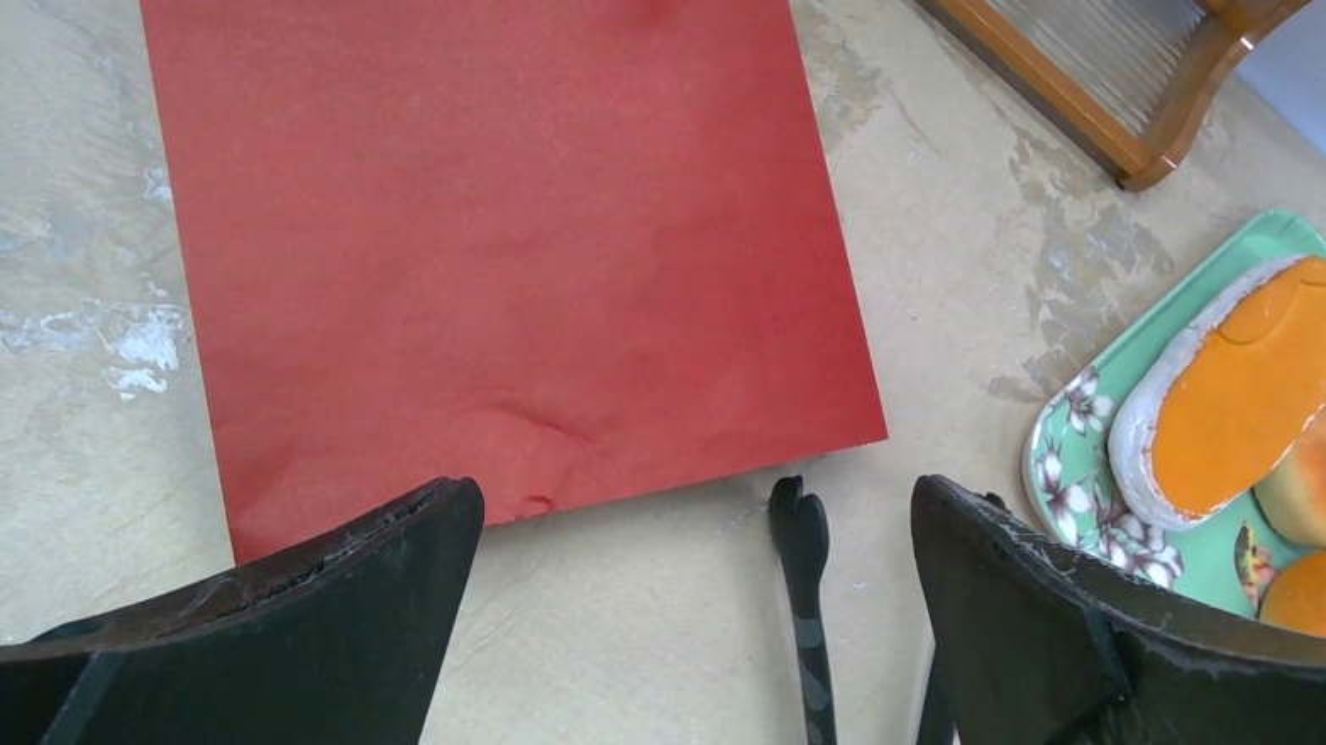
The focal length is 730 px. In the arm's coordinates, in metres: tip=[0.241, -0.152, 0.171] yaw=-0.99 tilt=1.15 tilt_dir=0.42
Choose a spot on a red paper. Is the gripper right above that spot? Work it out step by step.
Red paper: pixel (515, 259)
Going straight down, the gripper lands at: (576, 535)
Gap right in the picture ≈ -0.034 m
Gap up in the picture ≈ 0.095 m
Picture right, in the arm's axes = (cos(yaw), sin(yaw)) = (cos(-0.99), sin(-0.99)) = (0.549, -0.836)
Picture up, in the arm's axes = (-sin(yaw), cos(yaw)) = (0.836, 0.549)
Move = gap right × picture right + gap up × picture up = -0.034 × (0.549, -0.836) + 0.095 × (0.836, 0.549) = (0.061, 0.081) m
New position = tip + move = (0.241, -0.152) + (0.061, 0.081) = (0.302, -0.071) m
Distance to move = √(0.061² + 0.081²) = 0.101 m
Lined up (within 0.02 m)? 0.101 ≥ 0.02, so no
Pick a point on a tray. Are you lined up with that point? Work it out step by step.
Tray: pixel (1213, 561)
Going straight down, the gripper lands at: (576, 535)
Gap right in the picture ≈ 0.342 m
Gap up in the picture ≈ -0.008 m
Picture right, in the arm's axes = (cos(yaw), sin(yaw)) = (cos(-0.99), sin(-0.99)) = (0.549, -0.836)
Picture up, in the arm's axes = (-sin(yaw), cos(yaw)) = (0.836, 0.549)
Move = gap right × picture right + gap up × picture up = 0.342 × (0.549, -0.836) + (-0.008) × (0.836, 0.549) = (0.181, -0.290) m
New position = tip + move = (0.241, -0.152) + (0.181, -0.290) = (0.422, -0.442) m
Distance to move = √(0.181² + (-0.290)²) = 0.342 m
Lined up (within 0.02 m)? 0.342 ≥ 0.02, so no
